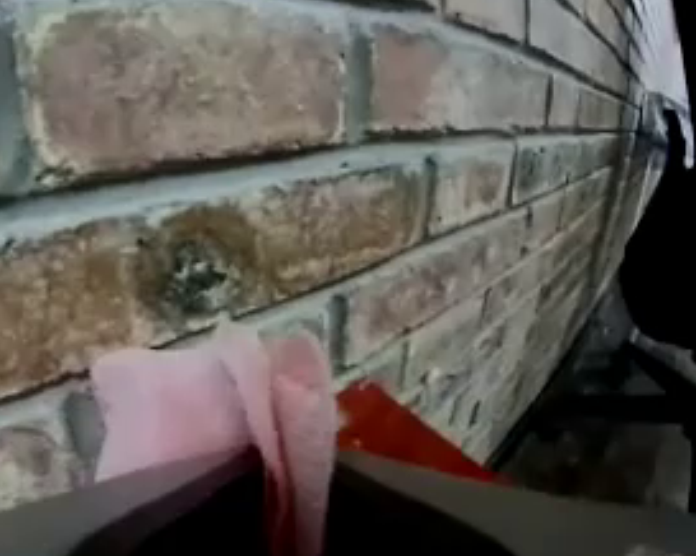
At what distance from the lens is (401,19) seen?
15.1 cm

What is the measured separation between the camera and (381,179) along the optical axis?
0.575 feet

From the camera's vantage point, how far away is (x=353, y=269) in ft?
0.598

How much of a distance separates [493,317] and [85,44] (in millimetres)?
376

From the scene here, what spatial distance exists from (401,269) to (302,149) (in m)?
0.100

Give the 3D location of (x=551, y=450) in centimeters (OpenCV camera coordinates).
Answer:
(47.0, 38.4, 81.7)

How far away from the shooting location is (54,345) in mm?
92

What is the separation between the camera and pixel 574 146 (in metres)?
0.418

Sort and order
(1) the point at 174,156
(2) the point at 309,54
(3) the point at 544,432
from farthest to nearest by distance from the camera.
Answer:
(3) the point at 544,432, (2) the point at 309,54, (1) the point at 174,156

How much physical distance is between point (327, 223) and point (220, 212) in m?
0.051

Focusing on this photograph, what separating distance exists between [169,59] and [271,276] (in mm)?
85

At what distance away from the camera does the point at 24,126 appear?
6.9 cm

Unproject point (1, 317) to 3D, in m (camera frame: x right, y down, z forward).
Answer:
(-0.093, 0.012, 0.078)

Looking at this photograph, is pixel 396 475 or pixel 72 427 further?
pixel 72 427

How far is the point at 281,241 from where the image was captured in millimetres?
144

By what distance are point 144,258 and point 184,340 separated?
3.6 centimetres

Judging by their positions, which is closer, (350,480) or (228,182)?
(350,480)

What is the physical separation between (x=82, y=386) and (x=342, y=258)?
11.7cm

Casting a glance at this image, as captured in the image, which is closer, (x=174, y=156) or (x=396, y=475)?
(x=396, y=475)

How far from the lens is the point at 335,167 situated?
5.96 inches

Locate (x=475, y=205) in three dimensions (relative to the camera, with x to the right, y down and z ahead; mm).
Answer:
(86, -48, 257)

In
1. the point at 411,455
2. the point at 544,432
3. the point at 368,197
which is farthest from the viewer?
the point at 544,432

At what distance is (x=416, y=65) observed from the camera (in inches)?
6.61
